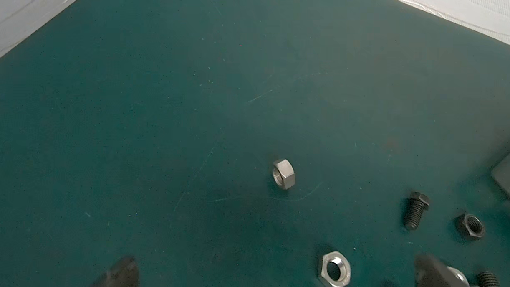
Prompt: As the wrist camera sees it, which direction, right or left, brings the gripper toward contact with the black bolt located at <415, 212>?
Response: right

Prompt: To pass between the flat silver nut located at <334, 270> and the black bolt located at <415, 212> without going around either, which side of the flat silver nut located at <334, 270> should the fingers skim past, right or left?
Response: right

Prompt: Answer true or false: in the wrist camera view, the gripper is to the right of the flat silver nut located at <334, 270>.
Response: false

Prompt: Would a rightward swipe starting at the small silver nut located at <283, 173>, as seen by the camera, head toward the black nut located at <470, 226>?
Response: yes

